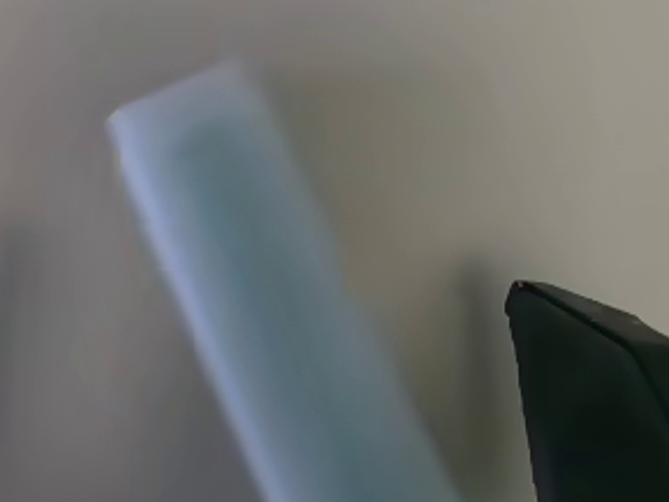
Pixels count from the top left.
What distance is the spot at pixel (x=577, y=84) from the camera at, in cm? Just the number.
15.0
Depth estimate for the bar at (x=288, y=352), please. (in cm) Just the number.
12.9
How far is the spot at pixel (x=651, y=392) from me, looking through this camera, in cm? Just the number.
9.6
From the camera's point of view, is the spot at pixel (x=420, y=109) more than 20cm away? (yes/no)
No.
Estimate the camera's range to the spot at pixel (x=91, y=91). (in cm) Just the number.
14.0
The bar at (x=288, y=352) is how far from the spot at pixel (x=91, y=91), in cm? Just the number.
5.2
